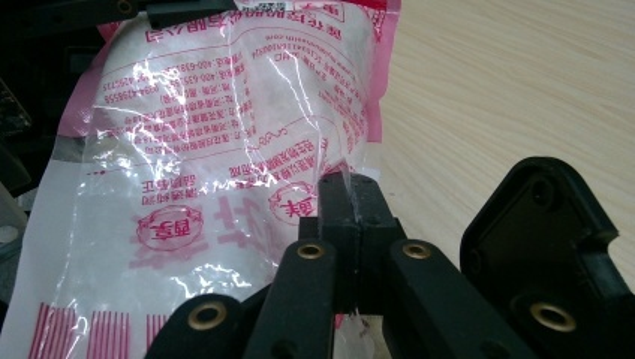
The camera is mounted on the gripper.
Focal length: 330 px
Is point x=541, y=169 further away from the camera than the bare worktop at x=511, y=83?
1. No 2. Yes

1. No

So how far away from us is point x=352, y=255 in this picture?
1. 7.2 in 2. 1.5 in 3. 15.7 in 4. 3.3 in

4. 3.3 in

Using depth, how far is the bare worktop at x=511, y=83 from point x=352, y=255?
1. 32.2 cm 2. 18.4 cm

1. 32.2 cm

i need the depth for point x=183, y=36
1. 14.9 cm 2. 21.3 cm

1. 14.9 cm

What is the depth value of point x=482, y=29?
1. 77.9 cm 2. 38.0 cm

2. 38.0 cm

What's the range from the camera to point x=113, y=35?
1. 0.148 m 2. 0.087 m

1. 0.148 m

